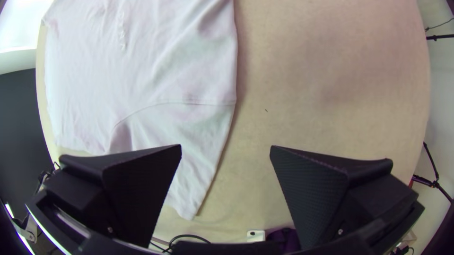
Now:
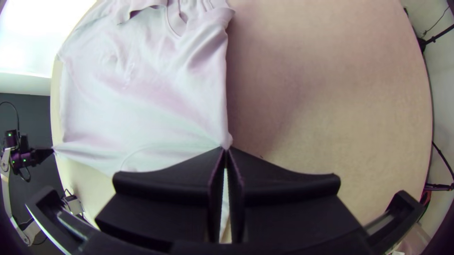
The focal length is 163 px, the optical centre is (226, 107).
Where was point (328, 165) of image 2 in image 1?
[334, 126]
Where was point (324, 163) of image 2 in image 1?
[330, 123]
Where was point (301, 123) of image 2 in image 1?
[310, 77]
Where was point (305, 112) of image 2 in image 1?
[314, 66]
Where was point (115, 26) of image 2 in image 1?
out of view
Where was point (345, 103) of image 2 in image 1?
[354, 64]
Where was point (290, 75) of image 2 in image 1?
[301, 27]
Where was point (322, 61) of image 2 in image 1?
[334, 19]
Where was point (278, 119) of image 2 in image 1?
[286, 70]
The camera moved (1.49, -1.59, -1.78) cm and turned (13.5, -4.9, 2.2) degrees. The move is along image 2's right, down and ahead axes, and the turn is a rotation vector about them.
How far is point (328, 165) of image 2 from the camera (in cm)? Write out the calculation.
Same point in image 1: (334, 126)
Lens distortion: too large to triangulate
Depth ≈ 14.0 cm
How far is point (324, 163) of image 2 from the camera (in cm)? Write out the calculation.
Same point in image 1: (330, 123)
Lens distortion: too large to triangulate
Depth ≈ 14.2 cm
